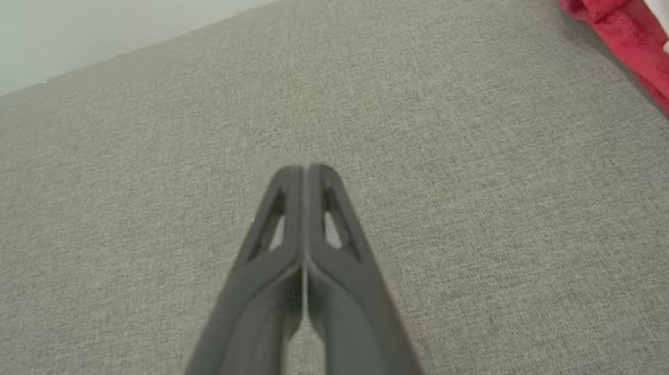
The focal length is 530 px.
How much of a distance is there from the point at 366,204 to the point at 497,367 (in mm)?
85

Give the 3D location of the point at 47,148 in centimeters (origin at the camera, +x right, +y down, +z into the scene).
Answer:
(-18.7, -2.5, 34.0)

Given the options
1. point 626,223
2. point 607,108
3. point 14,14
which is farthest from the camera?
point 14,14

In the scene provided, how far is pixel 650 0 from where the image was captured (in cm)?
21.7

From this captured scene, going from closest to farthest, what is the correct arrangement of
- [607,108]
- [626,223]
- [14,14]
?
[626,223] < [607,108] < [14,14]

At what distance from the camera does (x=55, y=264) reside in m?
0.256

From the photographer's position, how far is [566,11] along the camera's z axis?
0.277m

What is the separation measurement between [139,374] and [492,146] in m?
0.173

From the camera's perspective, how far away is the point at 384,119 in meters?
0.267

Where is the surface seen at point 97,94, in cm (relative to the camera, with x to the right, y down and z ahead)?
(-17.5, -6.9, 38.9)

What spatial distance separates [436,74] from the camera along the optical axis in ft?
0.929

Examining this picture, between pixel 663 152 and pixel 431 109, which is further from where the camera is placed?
pixel 431 109

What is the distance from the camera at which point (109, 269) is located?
0.803ft

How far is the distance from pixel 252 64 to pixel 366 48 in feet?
0.260

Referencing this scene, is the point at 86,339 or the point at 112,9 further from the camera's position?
the point at 112,9

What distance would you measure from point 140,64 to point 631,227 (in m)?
0.364

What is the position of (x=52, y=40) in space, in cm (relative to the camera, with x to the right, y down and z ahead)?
(-33.8, -17.7, 62.4)

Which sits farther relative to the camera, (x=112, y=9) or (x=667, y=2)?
(x=112, y=9)

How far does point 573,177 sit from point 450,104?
0.072m

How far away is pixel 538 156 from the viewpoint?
22.5 cm

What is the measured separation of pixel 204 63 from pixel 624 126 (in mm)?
272

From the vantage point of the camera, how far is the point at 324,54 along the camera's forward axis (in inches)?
13.16

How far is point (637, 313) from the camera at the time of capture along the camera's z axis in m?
0.174
